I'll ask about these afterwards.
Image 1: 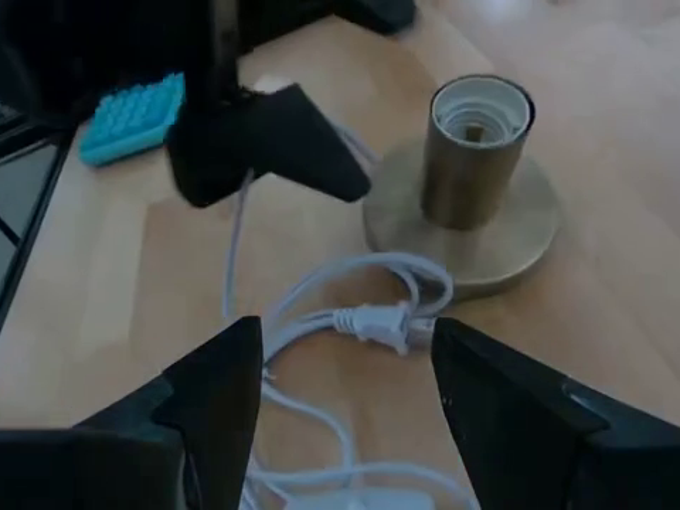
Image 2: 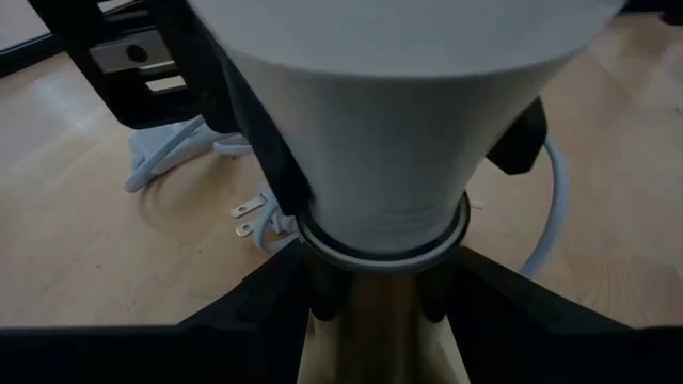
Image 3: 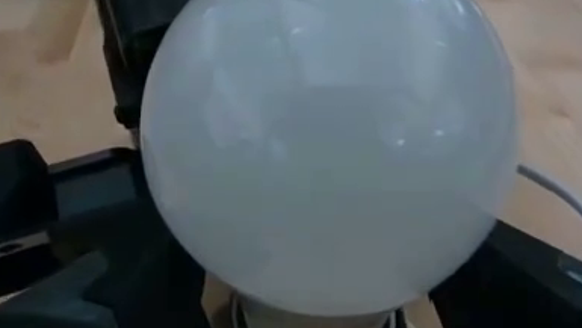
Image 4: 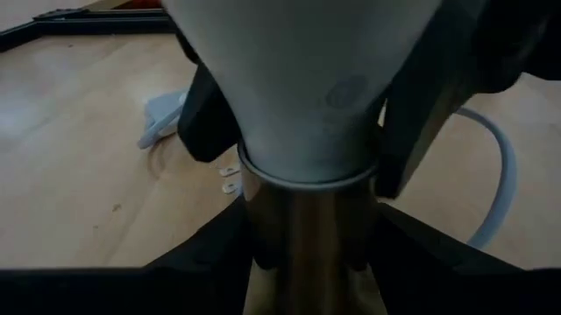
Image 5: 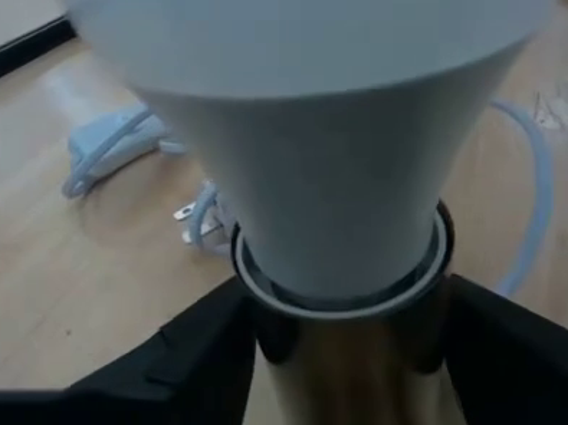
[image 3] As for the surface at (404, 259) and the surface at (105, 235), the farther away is the surface at (105, 235).
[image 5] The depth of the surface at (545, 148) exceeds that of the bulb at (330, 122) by 16.3 cm.
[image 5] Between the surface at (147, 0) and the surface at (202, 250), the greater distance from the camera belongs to the surface at (202, 250).
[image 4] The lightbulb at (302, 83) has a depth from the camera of 4.7 cm.
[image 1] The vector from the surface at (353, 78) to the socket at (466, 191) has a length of 23.6 cm.
